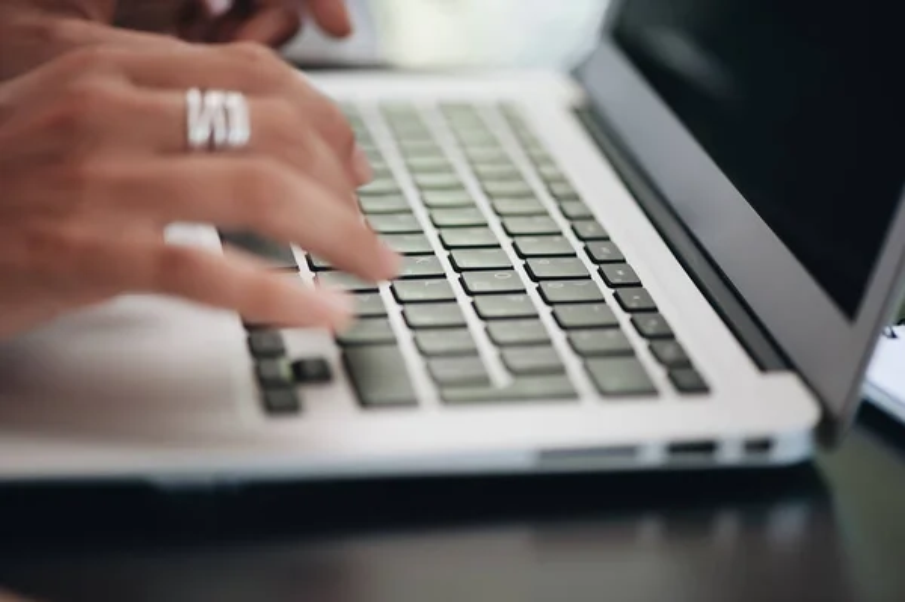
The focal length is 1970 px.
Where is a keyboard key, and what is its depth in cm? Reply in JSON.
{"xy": [515, 391], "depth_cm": 50.3}
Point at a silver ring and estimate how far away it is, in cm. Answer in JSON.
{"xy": [217, 119], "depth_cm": 51.2}
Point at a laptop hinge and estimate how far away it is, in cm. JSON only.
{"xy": [687, 248], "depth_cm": 60.0}
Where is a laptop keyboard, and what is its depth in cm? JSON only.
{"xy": [487, 276], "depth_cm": 56.5}
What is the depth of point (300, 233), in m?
0.498
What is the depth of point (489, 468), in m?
0.490
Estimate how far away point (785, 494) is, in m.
0.512
